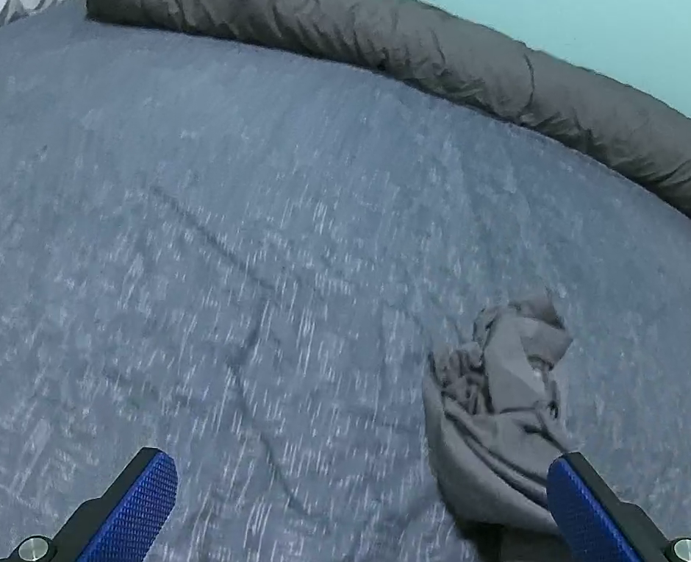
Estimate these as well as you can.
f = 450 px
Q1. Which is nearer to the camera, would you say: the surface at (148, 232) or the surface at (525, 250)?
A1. The surface at (148, 232).

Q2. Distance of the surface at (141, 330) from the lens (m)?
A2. About 0.268 meters.

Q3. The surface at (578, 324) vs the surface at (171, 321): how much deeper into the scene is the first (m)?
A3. About 0.138 meters.

